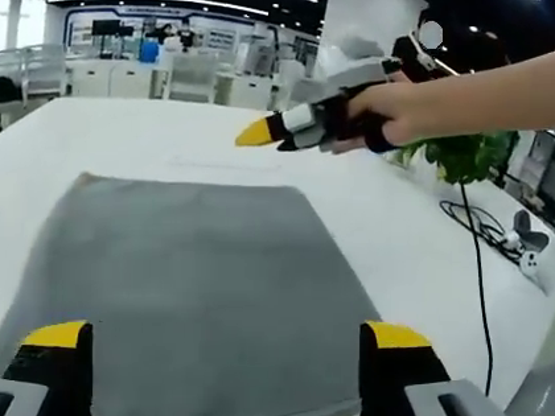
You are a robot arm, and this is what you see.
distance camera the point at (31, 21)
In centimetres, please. About 299.8 centimetres
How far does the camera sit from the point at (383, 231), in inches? About 17.9 inches
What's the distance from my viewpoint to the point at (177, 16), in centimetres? About 467.3 centimetres
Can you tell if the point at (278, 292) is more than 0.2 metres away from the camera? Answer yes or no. Yes
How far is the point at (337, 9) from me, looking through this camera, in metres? About 3.294 metres
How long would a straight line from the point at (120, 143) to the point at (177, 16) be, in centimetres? About 599.3 centimetres
